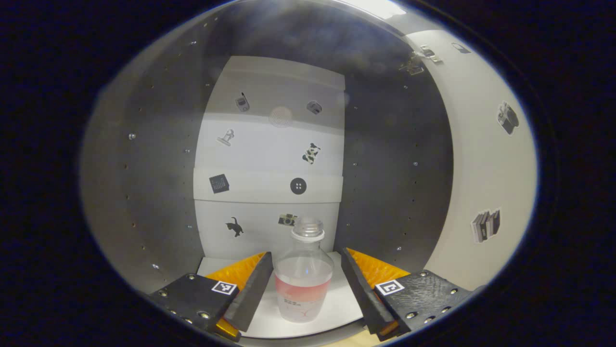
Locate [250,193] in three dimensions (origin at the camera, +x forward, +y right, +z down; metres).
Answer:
(0.314, -0.121, 0.043)

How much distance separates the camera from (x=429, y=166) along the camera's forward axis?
0.564 feet

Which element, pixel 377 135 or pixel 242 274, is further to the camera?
pixel 377 135

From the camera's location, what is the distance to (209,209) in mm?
282

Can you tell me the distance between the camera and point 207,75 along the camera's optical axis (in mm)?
205

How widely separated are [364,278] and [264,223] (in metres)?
0.283

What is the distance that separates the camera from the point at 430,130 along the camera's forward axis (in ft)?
0.539

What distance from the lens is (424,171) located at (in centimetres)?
18.0

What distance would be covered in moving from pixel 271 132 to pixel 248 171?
0.362 feet

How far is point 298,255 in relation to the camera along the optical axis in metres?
0.129

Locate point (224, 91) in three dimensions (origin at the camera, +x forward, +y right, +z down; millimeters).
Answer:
(279, -195, -229)

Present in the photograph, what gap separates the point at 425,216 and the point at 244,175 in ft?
1.132

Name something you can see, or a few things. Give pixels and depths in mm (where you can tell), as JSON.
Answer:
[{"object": "cabinet", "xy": [159, 193]}, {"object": "bottle", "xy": [304, 277], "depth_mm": 113}]

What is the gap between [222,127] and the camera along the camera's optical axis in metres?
0.286

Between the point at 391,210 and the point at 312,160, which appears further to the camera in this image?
the point at 312,160

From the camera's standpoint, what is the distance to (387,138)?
254mm

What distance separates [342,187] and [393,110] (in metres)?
0.248

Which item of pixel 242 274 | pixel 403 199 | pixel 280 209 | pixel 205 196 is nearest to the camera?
pixel 242 274
